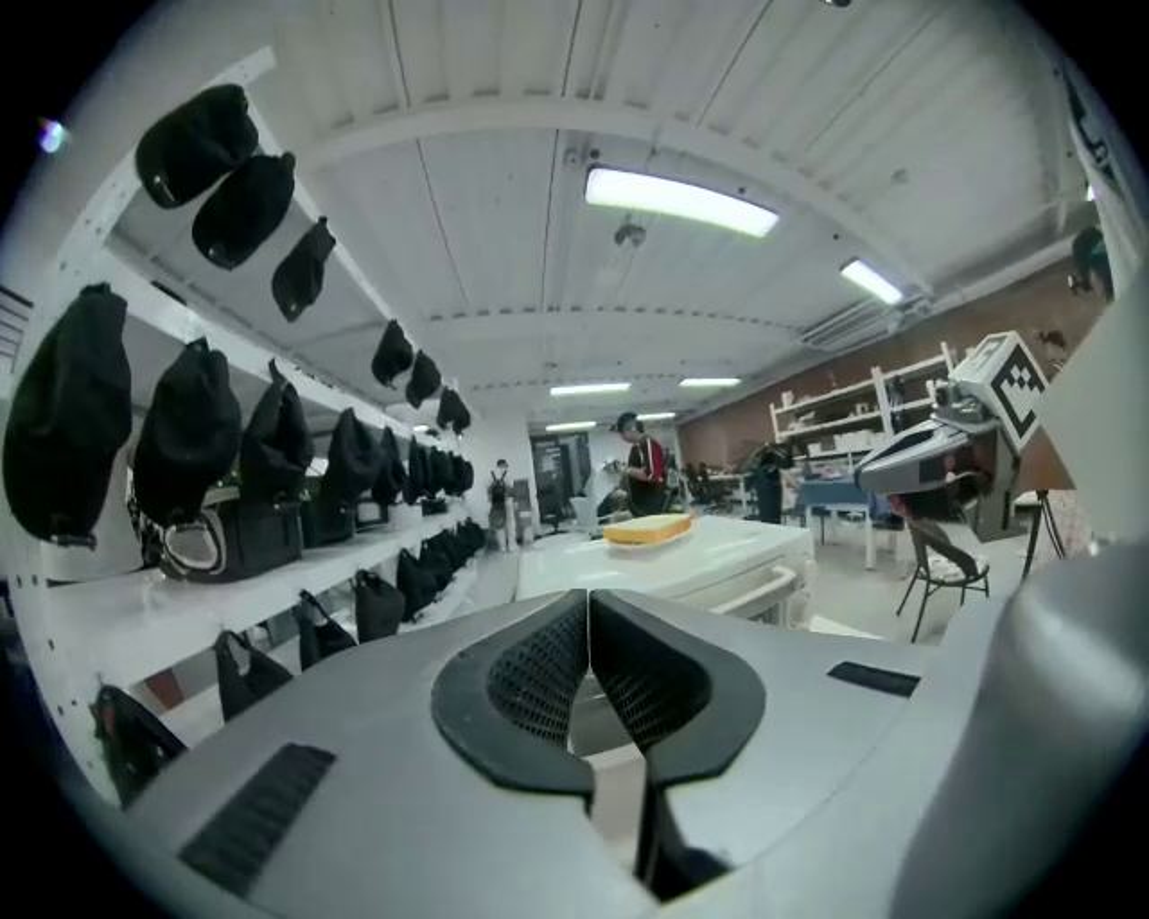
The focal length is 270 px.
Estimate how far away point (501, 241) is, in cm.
172.5
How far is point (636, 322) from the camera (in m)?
3.143
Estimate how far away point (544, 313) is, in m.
2.796
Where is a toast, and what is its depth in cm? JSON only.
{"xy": [647, 530], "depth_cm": 39.4}
